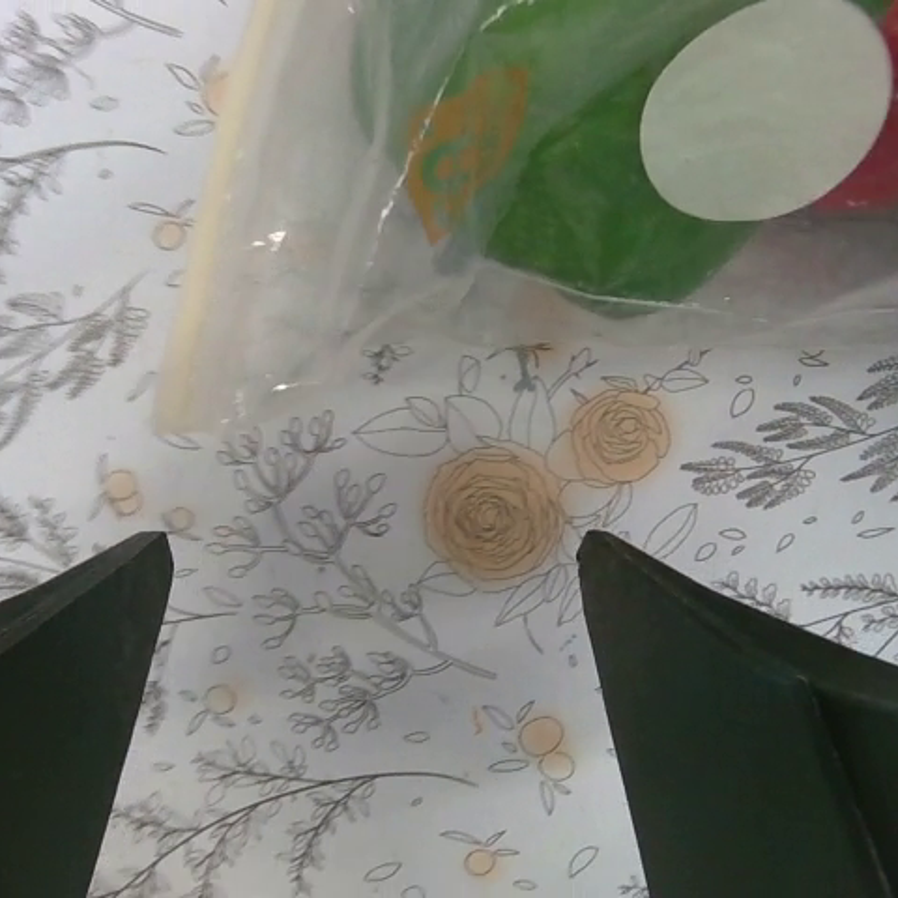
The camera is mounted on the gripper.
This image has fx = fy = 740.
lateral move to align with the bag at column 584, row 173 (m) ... right 0.031
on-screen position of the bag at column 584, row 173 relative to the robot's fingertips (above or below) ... above
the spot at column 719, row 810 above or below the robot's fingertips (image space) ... below
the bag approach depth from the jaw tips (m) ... 0.019
